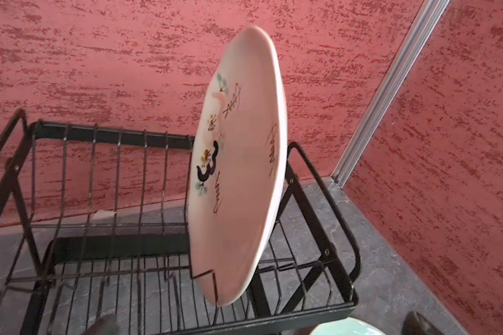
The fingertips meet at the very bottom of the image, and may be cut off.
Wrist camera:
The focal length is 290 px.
Input: Find the distance between the white plate @ (238,156) and the camera. [millimetres]
Output: 236
Input: sideways offset the white plate @ (238,156) vs gripper
[millimetres] Use signs: + is right.
Output: -15
